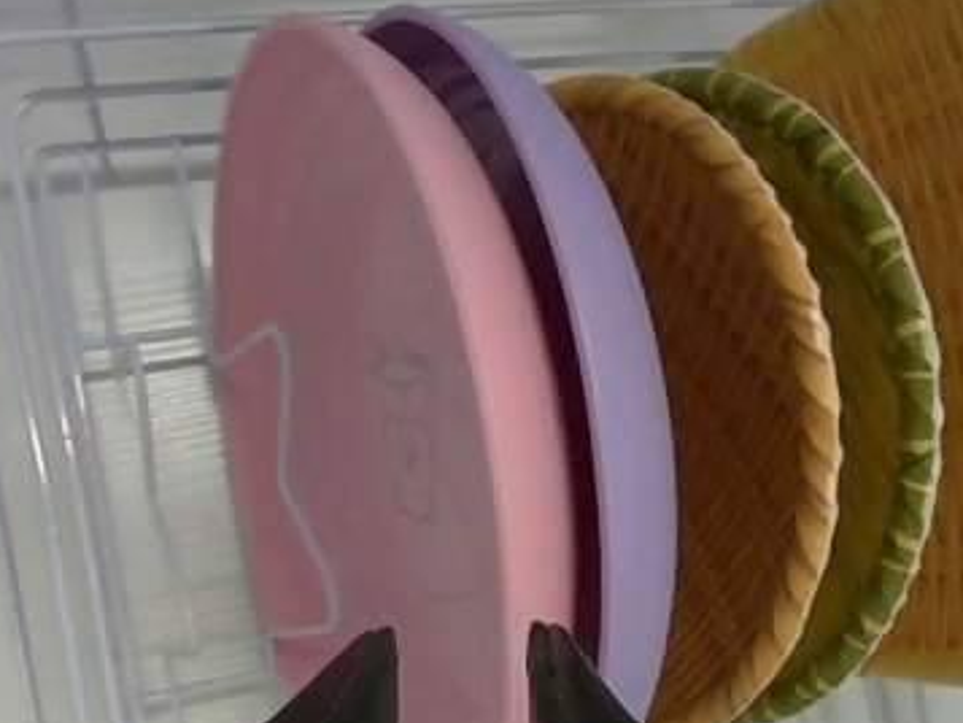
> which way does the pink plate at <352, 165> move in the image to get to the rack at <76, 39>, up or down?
up
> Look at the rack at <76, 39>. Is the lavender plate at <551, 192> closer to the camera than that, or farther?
closer
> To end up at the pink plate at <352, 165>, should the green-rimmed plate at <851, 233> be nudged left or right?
left
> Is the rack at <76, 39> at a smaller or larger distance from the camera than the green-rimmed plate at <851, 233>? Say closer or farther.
farther
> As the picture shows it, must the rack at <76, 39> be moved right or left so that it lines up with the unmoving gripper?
right
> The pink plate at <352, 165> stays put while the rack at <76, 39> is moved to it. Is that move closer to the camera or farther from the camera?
closer
